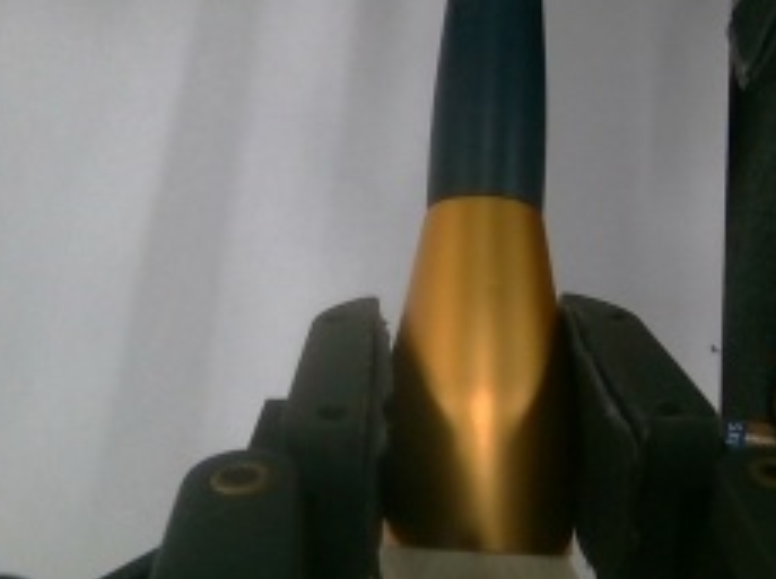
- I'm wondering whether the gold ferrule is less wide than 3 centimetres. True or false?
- true
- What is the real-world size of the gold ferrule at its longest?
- about 3.9 centimetres
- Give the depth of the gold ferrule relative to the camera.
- about 7.8 centimetres
